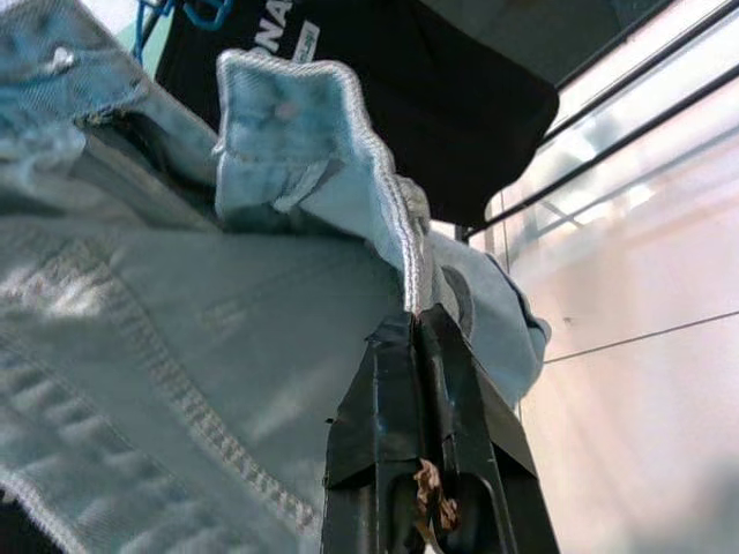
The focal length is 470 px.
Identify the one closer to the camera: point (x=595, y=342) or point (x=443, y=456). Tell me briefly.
Point (x=443, y=456), I think.

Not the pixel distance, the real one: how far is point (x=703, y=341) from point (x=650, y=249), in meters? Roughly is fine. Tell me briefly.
Close to 0.17 meters.

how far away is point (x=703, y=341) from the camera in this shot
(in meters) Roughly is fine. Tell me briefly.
Close to 0.65 meters.

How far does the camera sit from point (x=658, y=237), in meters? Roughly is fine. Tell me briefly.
Somewhere near 0.75 meters.

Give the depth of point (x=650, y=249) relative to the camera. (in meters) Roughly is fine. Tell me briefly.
0.76 meters from the camera.

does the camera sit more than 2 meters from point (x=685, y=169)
Nope

